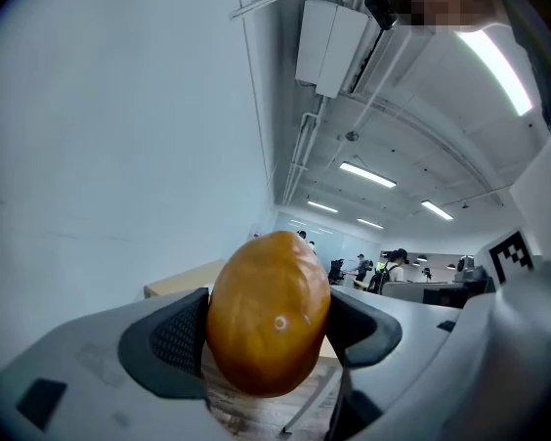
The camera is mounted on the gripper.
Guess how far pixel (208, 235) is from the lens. It's 39.4in away.
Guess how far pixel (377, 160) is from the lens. It's 113.9in away.
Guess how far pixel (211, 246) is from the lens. It's 44.2in away.
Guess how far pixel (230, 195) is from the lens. It's 46.2in away.
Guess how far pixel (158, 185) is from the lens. It's 16.9in away.
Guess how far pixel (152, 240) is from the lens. It's 18.7in away.
